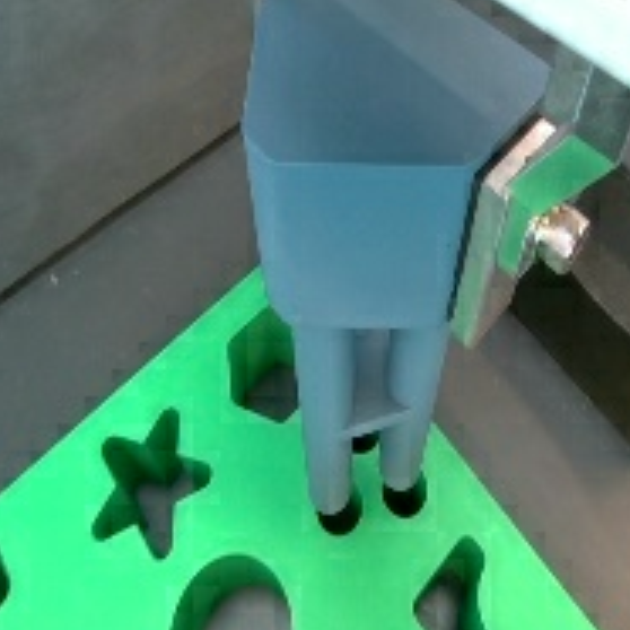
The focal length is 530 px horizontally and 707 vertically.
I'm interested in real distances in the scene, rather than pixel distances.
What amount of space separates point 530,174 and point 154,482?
0.819 feet

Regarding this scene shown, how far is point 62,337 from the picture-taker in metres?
0.353

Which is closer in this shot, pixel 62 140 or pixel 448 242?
pixel 448 242

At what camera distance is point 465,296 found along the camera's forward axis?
0.483ft

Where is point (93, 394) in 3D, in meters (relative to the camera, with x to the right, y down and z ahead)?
(-0.137, 0.037, 0.335)

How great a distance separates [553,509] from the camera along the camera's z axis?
0.955ft

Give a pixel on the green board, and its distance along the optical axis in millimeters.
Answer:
[364,611], 228 millimeters

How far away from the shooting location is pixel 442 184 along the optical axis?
0.420 feet

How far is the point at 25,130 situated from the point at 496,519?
0.340m

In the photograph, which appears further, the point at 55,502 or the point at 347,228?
the point at 55,502

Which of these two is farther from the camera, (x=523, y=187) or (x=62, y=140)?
(x=62, y=140)

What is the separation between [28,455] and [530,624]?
0.924ft

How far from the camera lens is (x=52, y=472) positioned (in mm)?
262

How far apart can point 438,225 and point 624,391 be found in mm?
217

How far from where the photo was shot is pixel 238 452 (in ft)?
0.859

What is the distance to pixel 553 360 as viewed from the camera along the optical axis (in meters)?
0.330

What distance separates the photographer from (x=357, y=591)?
0.232m

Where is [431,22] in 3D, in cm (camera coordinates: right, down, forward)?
(3.4, -6.3, 15.1)
